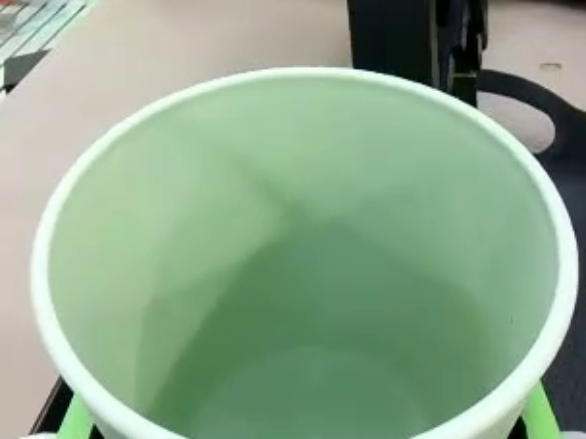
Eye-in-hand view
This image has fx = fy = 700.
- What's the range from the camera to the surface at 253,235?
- It's about 145 mm away.
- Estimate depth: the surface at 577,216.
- Maybe 339 mm.
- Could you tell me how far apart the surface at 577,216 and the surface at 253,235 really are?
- I'd say 248 mm.
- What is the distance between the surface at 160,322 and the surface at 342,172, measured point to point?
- Best guess: 48 mm.
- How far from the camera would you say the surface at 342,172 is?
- About 136 mm.
